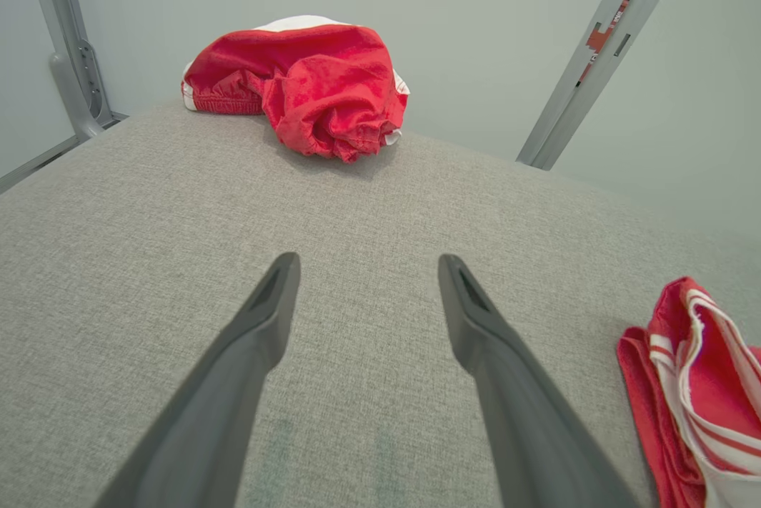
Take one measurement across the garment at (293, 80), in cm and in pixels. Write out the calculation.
True span ≈ 20.9 cm
Endpoints: (195, 58), (405, 107)
Span in pixels = √((405 - 195)² + (107 - 58)²) = 216 px
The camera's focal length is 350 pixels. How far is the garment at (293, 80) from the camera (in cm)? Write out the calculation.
Depth = focal length · true span / span in pixels = 350 · 20.9 / 216 = 33.9 cm
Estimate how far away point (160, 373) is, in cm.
17.2
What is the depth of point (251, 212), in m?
0.258
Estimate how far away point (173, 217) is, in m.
0.244
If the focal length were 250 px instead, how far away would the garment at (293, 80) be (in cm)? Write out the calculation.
Depth = focal length · true span / span in pixels = 250 · 20.9 / 216 = 24.2 cm
